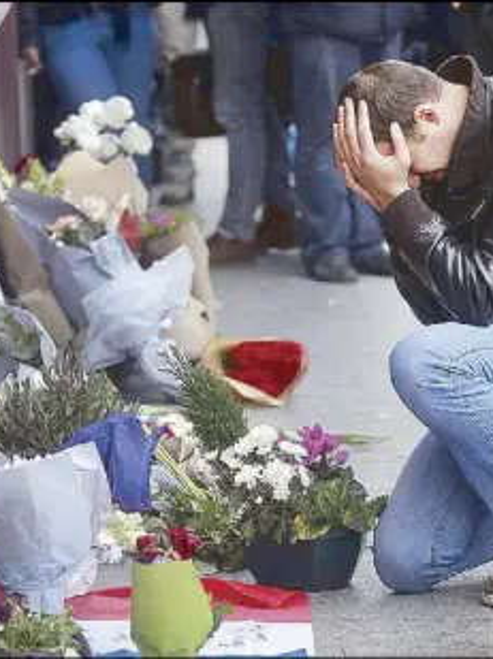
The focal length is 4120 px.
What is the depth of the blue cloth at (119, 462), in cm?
983.4
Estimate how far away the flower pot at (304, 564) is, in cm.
931.6
